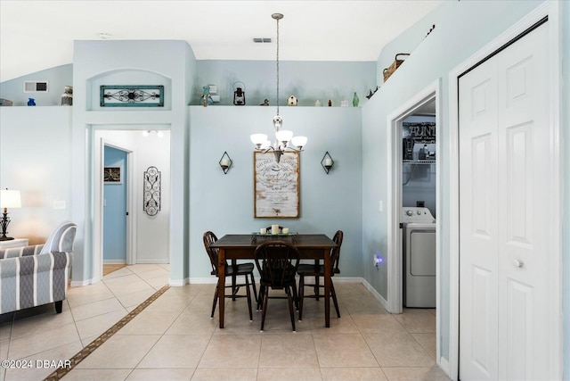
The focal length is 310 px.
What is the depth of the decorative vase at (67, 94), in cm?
451.2
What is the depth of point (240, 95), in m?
4.676
